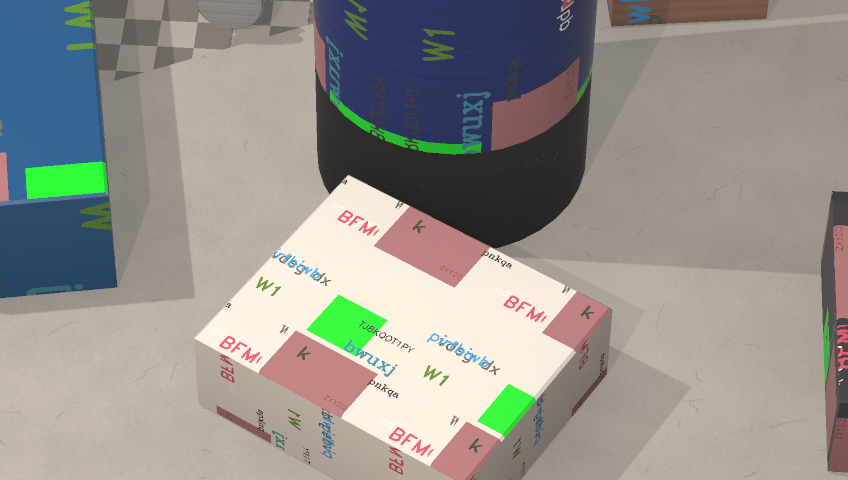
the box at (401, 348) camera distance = 78.7 cm
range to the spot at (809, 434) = 80.5 cm
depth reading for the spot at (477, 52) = 78.8 cm
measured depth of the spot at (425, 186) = 82.7 cm
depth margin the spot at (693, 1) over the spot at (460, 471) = 13.8 cm
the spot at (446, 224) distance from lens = 81.6 cm
